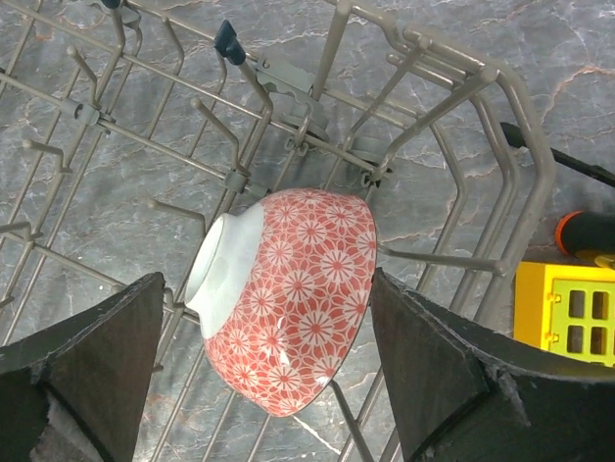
what depth is pixel 266,297 at
[A] 4.1 centimetres [B] 33.7 centimetres [C] 8.2 centimetres [D] 16.7 centimetres

[D] 16.7 centimetres

Do you think the yellow block near 581,313 or the red bowl near 289,291 is closer to the camera?
[A] the yellow block [B] the red bowl

[B] the red bowl

Depth of pixel 552,335 from the viewer?
[A] 80.2 centimetres [B] 27.4 centimetres [C] 16.0 centimetres [D] 46.9 centimetres

[B] 27.4 centimetres

What is the direct line distance between the yellow block near 581,313 and the red bowl near 289,291?
[A] 38.2 centimetres [B] 21.4 centimetres

[B] 21.4 centimetres

